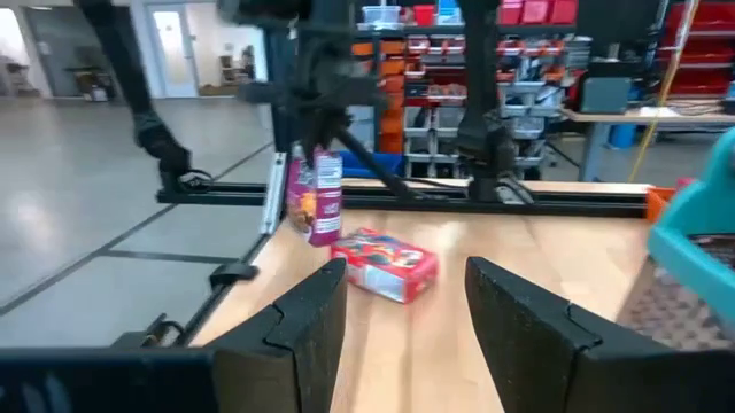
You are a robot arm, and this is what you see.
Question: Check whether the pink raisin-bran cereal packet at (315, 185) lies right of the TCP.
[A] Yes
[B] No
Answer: B

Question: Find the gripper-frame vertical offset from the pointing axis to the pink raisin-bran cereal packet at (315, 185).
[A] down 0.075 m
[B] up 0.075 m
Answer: A

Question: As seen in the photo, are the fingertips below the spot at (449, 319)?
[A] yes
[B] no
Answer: B

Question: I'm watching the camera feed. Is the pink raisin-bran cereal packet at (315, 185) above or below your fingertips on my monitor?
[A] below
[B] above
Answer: B

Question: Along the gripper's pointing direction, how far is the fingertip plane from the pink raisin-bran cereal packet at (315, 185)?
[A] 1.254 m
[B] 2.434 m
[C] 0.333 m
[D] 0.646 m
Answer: C

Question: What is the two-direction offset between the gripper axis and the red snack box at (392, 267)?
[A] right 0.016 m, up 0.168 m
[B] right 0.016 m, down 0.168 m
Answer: B

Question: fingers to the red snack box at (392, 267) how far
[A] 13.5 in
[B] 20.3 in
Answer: A

